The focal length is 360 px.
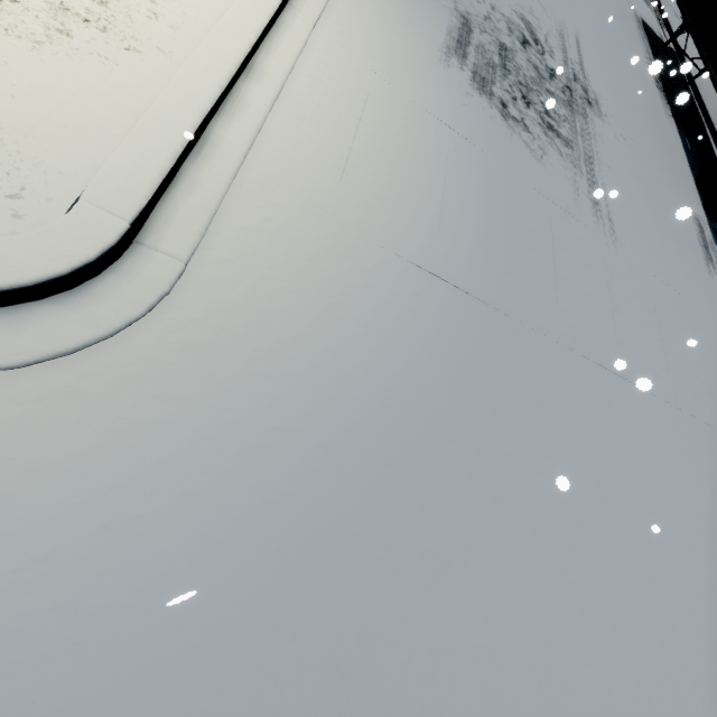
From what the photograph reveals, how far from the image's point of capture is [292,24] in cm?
458

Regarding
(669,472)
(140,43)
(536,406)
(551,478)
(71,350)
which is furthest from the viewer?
(669,472)

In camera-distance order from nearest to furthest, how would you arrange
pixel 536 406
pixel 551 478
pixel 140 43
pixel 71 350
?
pixel 71 350
pixel 140 43
pixel 551 478
pixel 536 406

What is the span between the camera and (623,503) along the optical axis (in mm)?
4500

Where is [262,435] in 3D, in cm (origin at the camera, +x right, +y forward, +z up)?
(-75, 279, -60)

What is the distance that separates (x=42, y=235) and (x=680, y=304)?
10.3 metres

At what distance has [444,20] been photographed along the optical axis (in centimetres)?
689

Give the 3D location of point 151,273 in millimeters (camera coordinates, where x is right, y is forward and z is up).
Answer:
(-1580, 2740, 647)

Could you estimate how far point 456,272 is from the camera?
451 centimetres

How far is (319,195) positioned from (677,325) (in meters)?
7.55

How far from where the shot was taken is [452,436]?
11.9ft

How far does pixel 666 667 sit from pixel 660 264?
24.1ft

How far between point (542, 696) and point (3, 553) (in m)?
4.19

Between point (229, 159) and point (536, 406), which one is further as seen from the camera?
point (536, 406)

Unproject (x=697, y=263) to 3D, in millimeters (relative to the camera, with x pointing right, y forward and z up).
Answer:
(8419, 8906, 2352)

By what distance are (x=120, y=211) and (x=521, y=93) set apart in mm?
8298

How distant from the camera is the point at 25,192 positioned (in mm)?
2359

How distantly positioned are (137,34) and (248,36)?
3.69 feet

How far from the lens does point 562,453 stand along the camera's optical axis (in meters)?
4.30

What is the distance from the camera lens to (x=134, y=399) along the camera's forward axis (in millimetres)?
2484

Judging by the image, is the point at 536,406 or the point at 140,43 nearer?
the point at 140,43

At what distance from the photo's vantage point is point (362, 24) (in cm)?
549

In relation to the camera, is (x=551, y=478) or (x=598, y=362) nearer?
(x=551, y=478)
